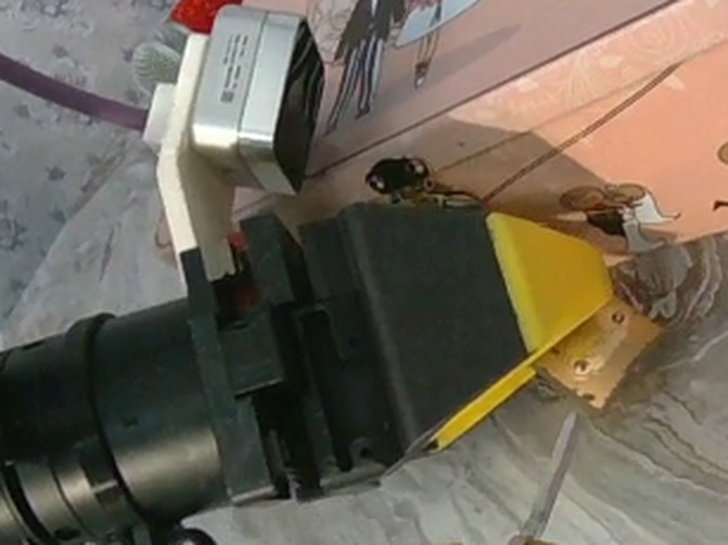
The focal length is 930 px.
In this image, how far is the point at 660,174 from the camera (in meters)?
0.246

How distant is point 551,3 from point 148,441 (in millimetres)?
147

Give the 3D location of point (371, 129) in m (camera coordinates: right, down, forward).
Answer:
(0.003, -0.042, 0.273)

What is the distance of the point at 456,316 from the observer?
216 mm

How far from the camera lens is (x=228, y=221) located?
0.246m

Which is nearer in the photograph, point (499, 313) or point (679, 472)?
point (499, 313)

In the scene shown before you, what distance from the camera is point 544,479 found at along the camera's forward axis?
0.855 ft

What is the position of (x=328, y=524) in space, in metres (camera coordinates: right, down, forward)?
(-0.012, 0.089, 0.334)

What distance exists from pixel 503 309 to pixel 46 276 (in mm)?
553

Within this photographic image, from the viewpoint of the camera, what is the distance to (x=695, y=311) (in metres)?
0.259

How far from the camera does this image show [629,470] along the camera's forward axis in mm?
250

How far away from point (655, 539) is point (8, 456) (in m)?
0.160

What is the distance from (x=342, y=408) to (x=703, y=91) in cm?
11.5

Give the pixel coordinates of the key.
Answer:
(551, 475)

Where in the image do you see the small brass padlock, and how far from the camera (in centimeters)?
(605,356), 25.0 centimeters

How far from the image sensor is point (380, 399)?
0.219 m

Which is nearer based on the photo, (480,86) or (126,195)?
(480,86)

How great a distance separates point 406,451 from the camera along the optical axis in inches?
8.46

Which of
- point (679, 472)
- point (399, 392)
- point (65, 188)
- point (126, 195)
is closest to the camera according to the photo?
point (399, 392)
